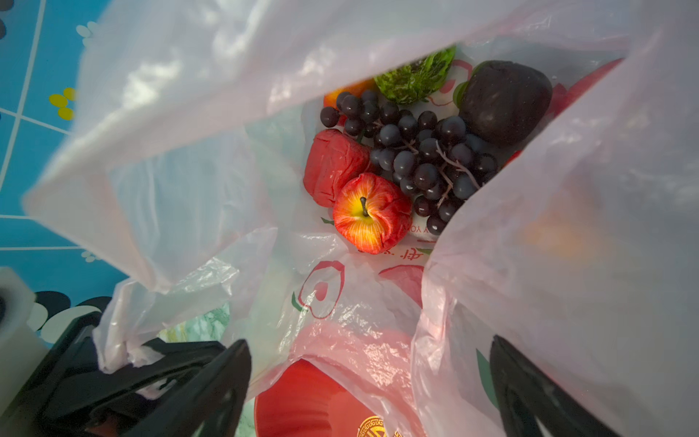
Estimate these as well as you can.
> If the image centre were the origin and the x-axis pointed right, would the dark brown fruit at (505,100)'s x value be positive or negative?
positive
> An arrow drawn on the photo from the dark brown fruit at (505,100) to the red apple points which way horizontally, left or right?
left
